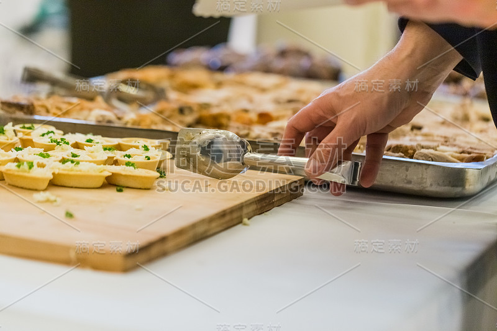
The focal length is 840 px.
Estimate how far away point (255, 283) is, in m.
0.862
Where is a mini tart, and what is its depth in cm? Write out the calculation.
Pixel: (79, 175)
Opposite edges: (53, 175), (109, 175)
Size in the image = 109 − 53 = 56 px
Actual size ≈ 7.1 cm
Depth = focal length × actual size / size in the image = 840 × 7.1 / 56 = 106.5 cm
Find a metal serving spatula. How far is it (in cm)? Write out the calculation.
Pixel: (241, 157)
Opposite edges: (176, 147), (358, 176)
Size in the image = √((358 − 176)² + (176 − 147)²) = 184 px
Actual size ≈ 24.3 cm
Depth = focal length × actual size / size in the image = 840 × 24.3 / 184 = 110.9 cm
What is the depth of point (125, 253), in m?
0.860
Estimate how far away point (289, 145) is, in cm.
117.0
